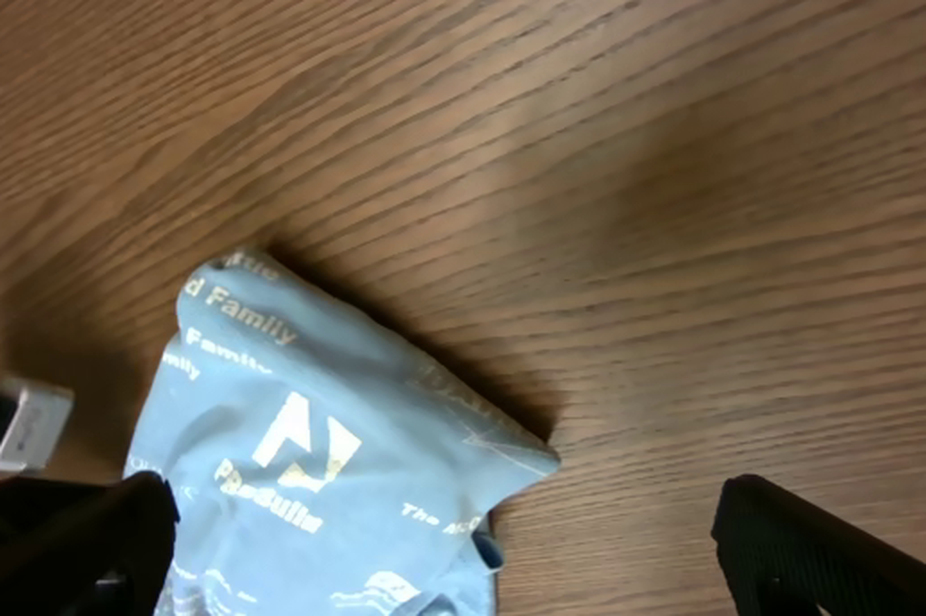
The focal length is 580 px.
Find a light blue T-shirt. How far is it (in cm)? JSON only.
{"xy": [339, 462], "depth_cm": 24.9}
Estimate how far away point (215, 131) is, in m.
0.262
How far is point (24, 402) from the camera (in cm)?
26.7
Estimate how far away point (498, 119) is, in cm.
22.7
